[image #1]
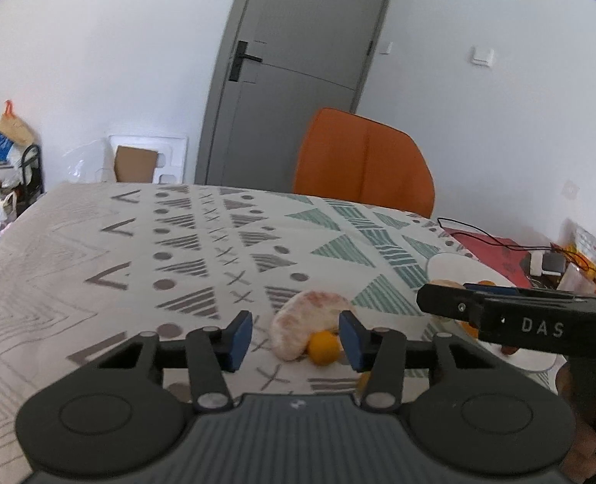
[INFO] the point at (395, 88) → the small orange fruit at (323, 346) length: 151.2 cm
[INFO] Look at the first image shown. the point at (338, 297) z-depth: 24.5 cm
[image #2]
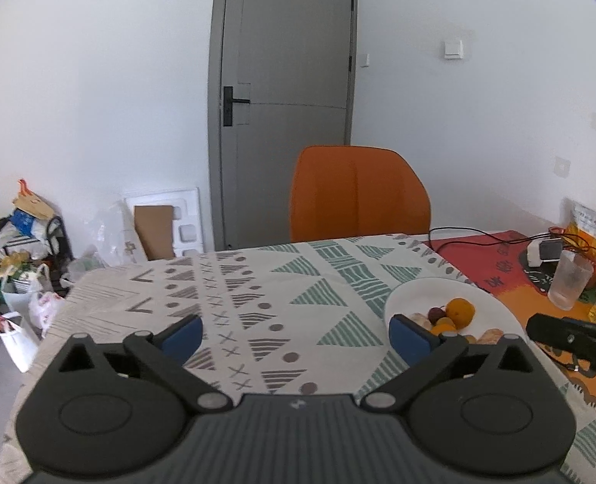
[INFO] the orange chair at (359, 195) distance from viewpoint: 86.0 cm
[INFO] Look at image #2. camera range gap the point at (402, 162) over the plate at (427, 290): 48.3 cm
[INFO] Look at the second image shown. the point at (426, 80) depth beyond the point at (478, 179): 14.3 cm
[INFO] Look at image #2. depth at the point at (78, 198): 133.2 cm
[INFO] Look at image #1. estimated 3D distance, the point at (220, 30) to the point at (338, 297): 153.0 cm
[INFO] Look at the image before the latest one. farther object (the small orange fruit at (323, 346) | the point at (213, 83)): The point at (213, 83)
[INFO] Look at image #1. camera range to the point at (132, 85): 114.4 cm
